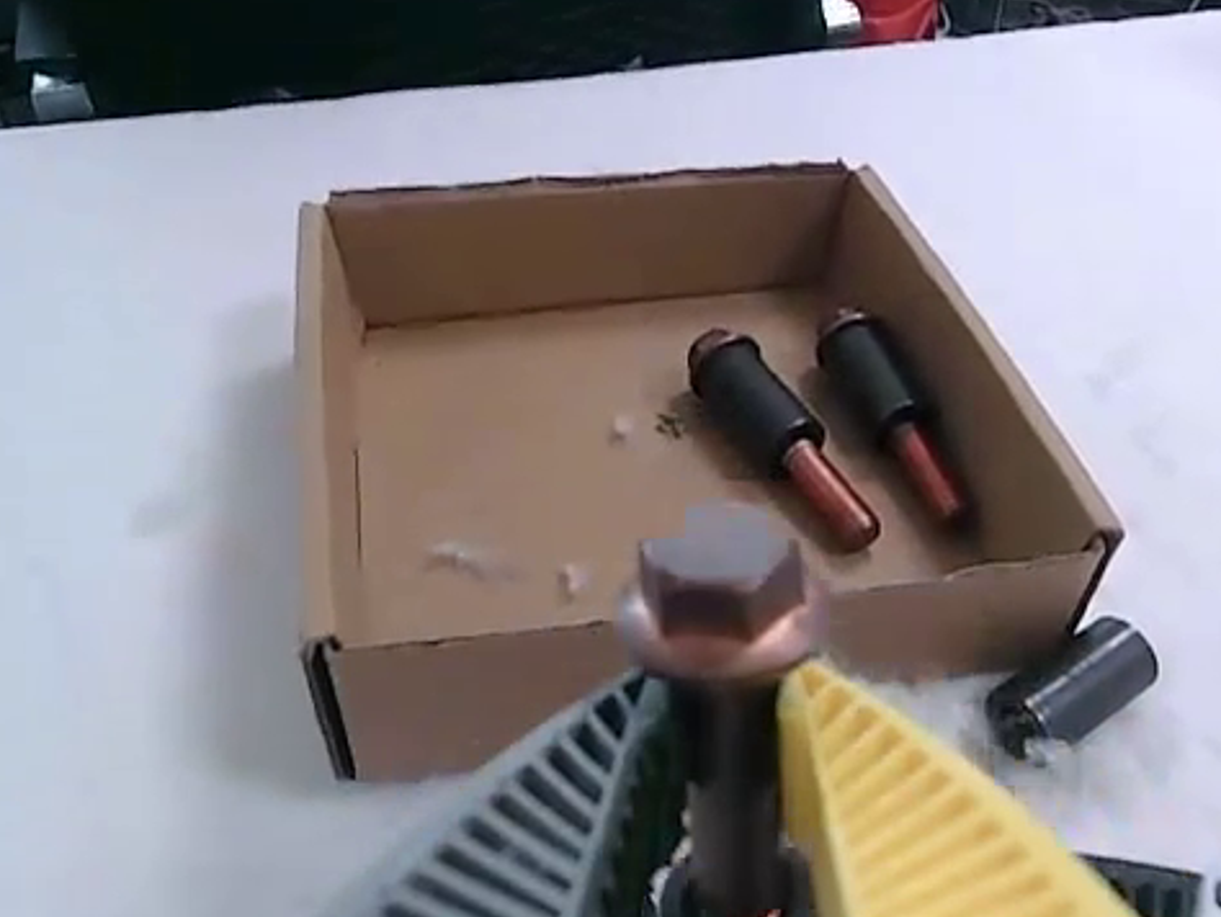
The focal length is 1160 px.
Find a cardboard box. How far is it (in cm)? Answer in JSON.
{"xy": [485, 325], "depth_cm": 33.5}
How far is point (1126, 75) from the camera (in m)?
0.500
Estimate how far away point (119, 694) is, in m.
0.243
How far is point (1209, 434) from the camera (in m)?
0.319
